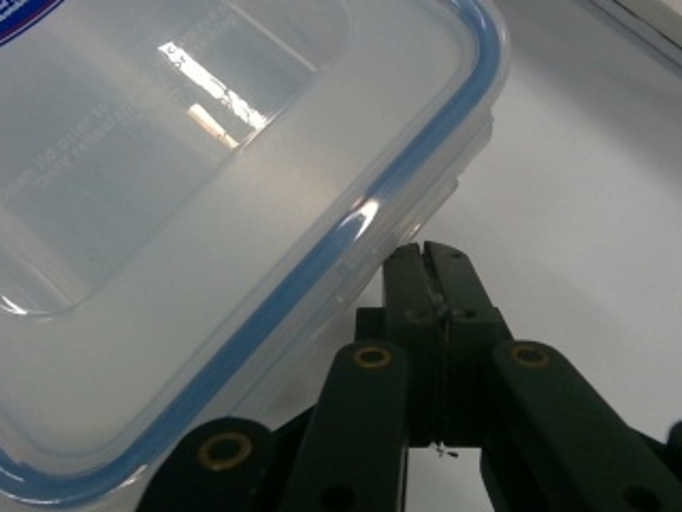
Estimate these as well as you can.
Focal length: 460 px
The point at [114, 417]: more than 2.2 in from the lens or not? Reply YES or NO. YES
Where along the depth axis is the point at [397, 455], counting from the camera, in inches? 2.1 in
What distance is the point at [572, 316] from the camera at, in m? 0.146 m
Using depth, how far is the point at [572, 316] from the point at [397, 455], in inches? 4.6 in
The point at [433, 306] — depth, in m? 0.084 m
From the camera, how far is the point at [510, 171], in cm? 15.8 cm
